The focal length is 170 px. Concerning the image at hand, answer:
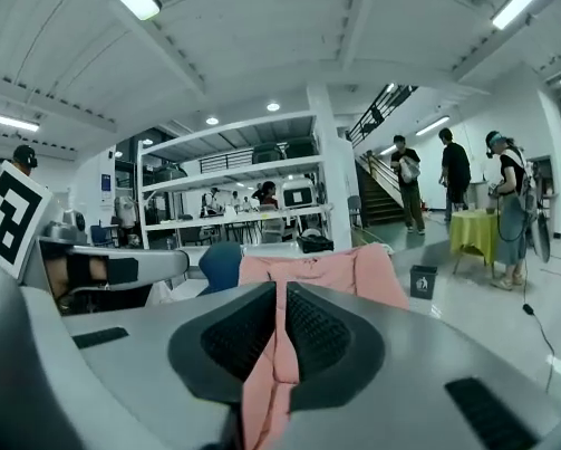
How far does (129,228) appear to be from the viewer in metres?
4.058

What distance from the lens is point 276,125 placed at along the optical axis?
1.399 metres

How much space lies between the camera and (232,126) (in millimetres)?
1332

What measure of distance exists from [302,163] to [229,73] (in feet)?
5.600

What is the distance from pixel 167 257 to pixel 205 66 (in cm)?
245.9

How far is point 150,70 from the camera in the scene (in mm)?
1213

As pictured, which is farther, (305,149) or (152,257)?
(305,149)

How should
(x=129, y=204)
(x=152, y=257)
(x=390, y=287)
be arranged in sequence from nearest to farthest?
(x=152, y=257) → (x=390, y=287) → (x=129, y=204)

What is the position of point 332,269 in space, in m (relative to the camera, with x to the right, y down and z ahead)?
(0.220, 0.192, 0.692)

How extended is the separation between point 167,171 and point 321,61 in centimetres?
233.0

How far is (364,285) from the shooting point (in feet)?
2.048

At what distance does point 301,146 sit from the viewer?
4.710 feet

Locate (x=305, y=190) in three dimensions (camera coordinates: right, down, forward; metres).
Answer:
(0.206, -0.287, 1.373)

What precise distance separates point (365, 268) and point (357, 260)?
5.0 cm

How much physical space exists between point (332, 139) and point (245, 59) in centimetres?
144.6

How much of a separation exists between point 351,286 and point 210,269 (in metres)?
1.120

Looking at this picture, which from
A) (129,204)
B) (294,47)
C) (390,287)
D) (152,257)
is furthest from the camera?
(129,204)

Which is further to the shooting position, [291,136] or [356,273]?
[291,136]

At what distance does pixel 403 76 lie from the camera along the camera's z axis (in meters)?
1.480

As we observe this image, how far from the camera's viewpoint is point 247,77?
1.712m

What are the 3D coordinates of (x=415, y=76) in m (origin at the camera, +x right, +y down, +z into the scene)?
(1.971, -2.070, 1.454)

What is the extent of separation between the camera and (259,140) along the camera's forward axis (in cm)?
173.3

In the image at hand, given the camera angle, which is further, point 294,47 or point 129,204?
point 129,204
